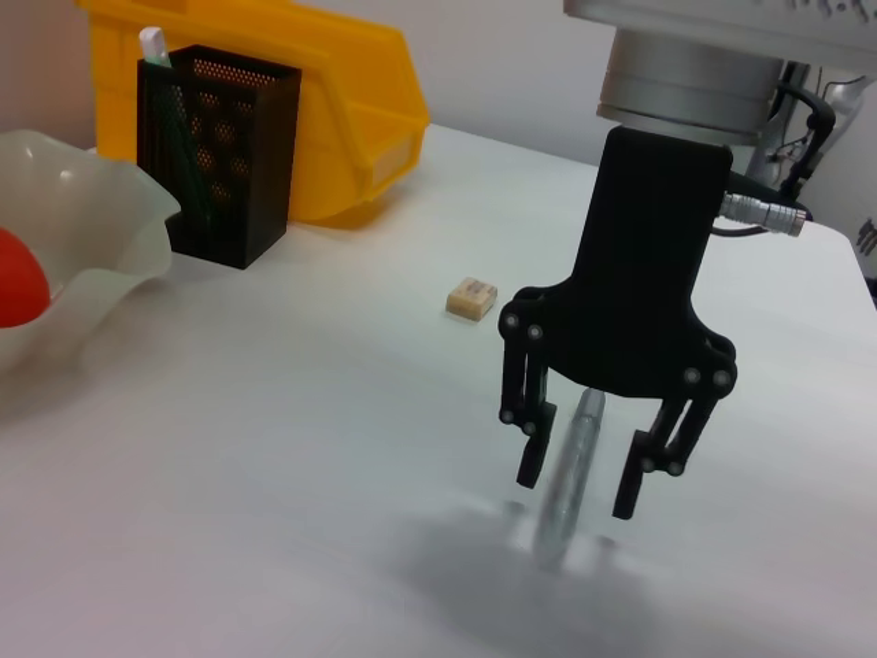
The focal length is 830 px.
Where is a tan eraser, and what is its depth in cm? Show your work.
Location: (472, 295)
Edge pixels: (450, 292), (492, 306)
Apparent size = sqrt((492 - 450)**2 + (306 - 292)**2) = 44 px
Real size ~ 2.8 cm
Depth = focal length * real size / apparent size = 830 * 2.8 / 44 = 52.8 cm
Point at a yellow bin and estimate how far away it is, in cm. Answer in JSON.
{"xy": [328, 111], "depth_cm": 52.6}
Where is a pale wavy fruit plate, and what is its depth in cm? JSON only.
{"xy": [125, 218], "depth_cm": 44.8}
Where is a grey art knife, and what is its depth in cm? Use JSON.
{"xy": [570, 466], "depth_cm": 37.7}
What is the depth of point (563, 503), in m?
0.356
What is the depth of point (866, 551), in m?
0.375
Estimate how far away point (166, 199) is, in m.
0.436
